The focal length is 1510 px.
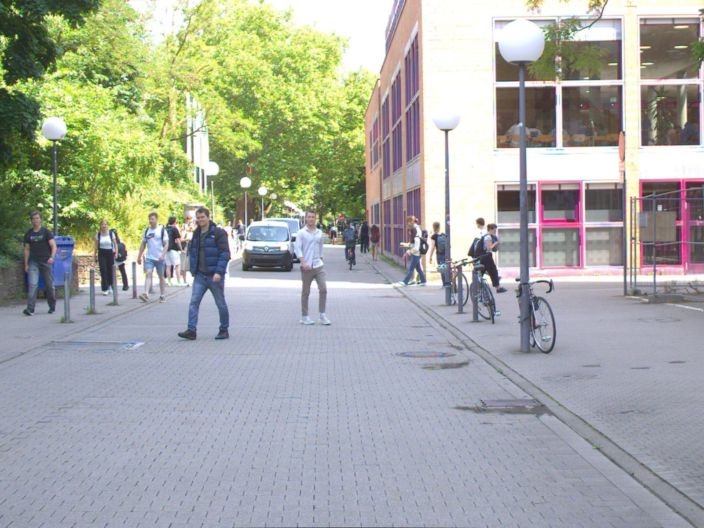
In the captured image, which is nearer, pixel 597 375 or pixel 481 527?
pixel 481 527

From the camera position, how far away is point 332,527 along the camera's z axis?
778 centimetres

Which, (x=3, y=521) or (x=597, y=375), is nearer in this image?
(x=3, y=521)

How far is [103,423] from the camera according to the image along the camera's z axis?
11.9 metres

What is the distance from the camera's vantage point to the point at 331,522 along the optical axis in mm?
7895

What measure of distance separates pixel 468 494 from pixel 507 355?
9.41 metres

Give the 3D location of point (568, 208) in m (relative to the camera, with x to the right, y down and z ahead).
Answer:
(6.19, -1.57, 43.13)

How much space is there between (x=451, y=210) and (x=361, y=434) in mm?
31902

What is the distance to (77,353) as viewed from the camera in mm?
18438

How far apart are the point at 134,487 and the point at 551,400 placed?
18.1 feet

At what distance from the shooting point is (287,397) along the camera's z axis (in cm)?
1382

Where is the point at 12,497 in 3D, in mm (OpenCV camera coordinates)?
(-1932, 1319, 8577)

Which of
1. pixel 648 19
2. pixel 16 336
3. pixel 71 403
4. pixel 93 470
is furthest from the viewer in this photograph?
pixel 648 19

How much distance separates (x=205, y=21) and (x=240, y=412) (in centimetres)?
6742

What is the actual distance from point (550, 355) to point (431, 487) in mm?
8853

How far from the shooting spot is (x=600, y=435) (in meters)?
11.1

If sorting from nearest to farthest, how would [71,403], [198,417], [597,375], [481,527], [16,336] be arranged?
[481,527] → [198,417] → [71,403] → [597,375] → [16,336]

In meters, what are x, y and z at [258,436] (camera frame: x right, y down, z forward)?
(-0.70, 1.27, 11.19)

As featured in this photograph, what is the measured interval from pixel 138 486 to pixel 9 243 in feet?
78.2

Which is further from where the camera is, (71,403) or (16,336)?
(16,336)

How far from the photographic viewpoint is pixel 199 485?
9016 millimetres

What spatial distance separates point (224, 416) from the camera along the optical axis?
1245cm

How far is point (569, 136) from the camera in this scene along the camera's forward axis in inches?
1689
